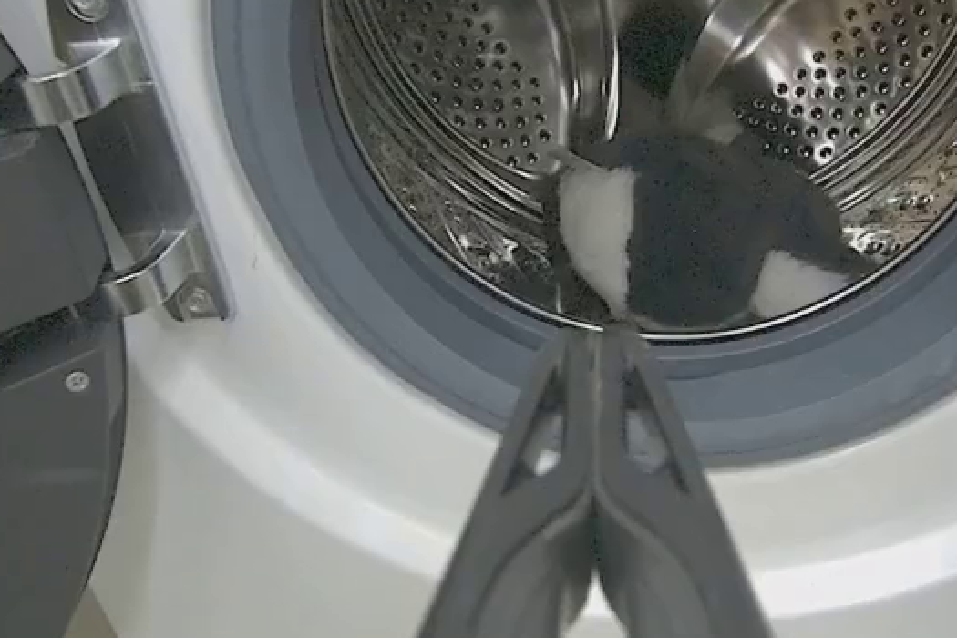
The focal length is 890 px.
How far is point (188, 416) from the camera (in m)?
0.384
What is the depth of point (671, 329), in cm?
46.7
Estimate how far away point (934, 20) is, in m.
0.369
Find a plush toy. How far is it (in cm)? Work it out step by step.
Pixel: (691, 236)
Endpoints: (571, 263), (754, 136)
Apparent size = √((754 - 571)² + (263 - 136)²) = 223 px
Physical size ≈ 11.2 cm
Depth = focal length × physical size / apparent size = 890 × 11.2 / 223 = 44.7 cm
